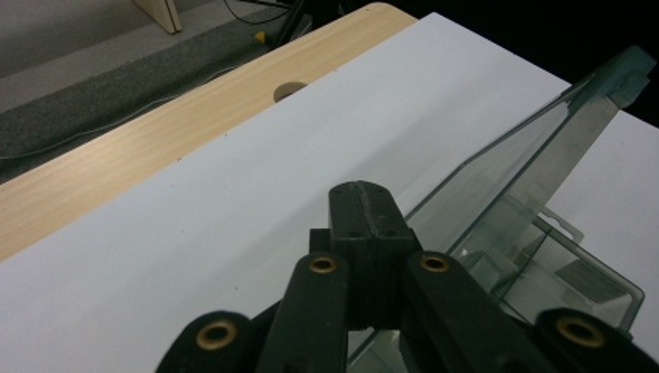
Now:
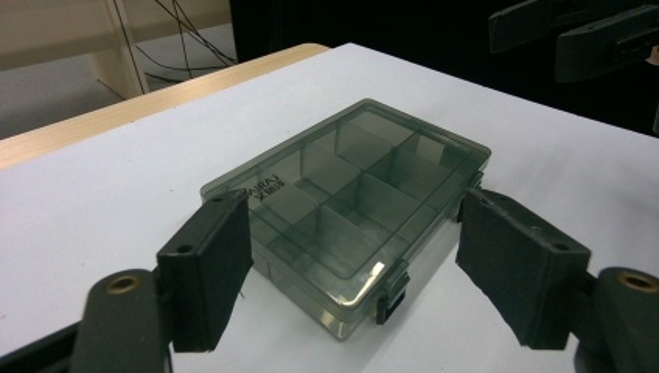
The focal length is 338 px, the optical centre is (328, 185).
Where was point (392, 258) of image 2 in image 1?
out of view
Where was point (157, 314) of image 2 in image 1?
on the gripper
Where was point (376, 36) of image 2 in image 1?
out of view
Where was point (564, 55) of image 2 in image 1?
moved
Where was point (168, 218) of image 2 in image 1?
hidden
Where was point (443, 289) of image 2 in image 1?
out of view
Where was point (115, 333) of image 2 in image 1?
on the gripper
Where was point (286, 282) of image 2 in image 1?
out of view
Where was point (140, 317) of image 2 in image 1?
on the gripper
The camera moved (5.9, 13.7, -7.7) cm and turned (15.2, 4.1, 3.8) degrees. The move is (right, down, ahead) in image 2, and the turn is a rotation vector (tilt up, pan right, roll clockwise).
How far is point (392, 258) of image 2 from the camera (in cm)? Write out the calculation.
In image 1: out of view, so can't triangulate
Depth by eye ≈ 19.4 cm
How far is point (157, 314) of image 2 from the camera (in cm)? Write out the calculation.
In image 1: it moves with the camera, so can't triangulate
Depth by eye ≈ 5.7 cm
